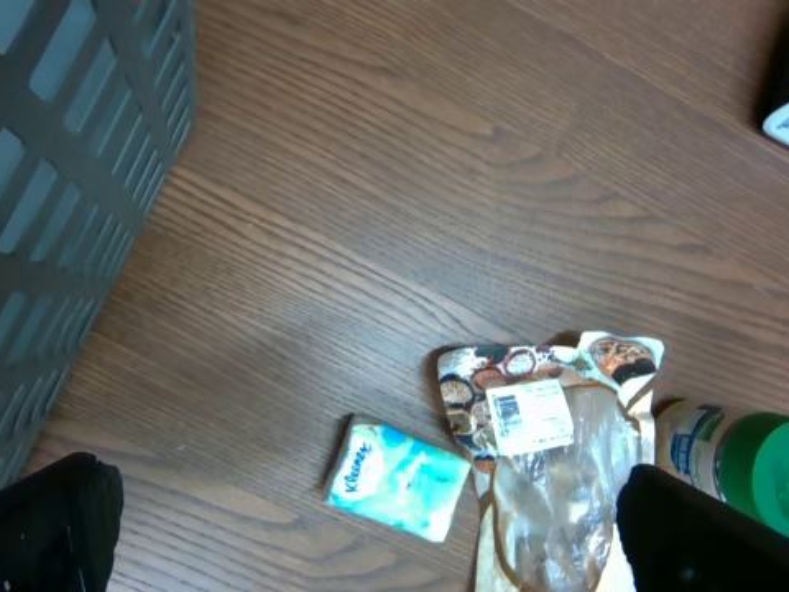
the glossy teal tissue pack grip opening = 5.1 cm
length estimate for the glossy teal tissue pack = 7.5 cm
